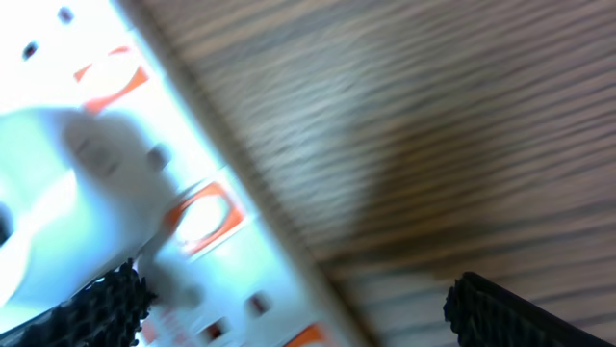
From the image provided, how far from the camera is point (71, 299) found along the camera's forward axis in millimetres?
71

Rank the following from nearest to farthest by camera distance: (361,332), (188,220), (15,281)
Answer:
(15,281), (188,220), (361,332)

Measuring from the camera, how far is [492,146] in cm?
10.3

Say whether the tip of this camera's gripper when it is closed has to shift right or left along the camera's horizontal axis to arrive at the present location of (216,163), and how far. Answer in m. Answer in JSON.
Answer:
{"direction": "left", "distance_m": 0.028}

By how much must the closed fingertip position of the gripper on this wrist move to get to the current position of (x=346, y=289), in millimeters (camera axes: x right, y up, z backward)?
(16, -8, -20)

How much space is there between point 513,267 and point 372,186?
0.055 meters

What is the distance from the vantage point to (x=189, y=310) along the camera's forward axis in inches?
3.85

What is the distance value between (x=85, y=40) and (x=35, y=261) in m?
0.071

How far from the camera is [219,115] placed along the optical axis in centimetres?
11.8

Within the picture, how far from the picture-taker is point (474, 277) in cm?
8.8

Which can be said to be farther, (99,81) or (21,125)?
(99,81)

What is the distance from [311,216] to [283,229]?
0.012 metres

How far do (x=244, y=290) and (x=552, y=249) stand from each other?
101 mm

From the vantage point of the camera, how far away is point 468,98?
0.103 meters

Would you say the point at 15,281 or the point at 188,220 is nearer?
the point at 15,281

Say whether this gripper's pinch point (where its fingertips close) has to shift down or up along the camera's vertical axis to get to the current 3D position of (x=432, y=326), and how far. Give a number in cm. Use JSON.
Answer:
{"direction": "down", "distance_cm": 2.0}

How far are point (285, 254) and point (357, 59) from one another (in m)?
0.070

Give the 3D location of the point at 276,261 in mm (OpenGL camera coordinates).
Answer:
(-9, -28, -98)

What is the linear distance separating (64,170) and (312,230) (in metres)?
0.076

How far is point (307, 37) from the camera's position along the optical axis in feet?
0.362

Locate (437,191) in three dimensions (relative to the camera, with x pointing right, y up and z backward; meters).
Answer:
(0.045, -0.007, -0.107)

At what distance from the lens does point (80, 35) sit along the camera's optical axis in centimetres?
10.0

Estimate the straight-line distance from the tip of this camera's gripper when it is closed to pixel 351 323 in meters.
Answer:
0.034

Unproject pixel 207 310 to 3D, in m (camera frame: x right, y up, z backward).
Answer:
(-0.030, -0.043, -0.097)

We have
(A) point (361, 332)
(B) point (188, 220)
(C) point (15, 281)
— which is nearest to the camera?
(C) point (15, 281)

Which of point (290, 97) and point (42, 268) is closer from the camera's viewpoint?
point (42, 268)

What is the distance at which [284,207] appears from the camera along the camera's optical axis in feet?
0.382
